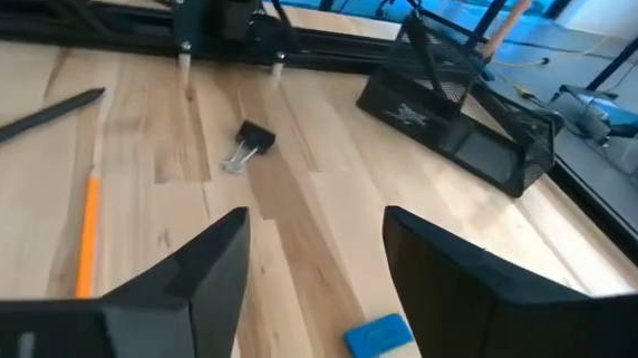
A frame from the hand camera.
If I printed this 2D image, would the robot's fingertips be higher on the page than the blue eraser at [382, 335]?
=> yes
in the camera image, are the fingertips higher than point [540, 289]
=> yes
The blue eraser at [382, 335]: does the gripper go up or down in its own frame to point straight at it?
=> down
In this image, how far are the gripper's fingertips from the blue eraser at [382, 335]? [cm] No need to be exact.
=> 16 cm
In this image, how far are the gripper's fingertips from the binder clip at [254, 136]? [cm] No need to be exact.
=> 22 cm
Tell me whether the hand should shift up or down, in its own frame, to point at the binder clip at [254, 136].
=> down
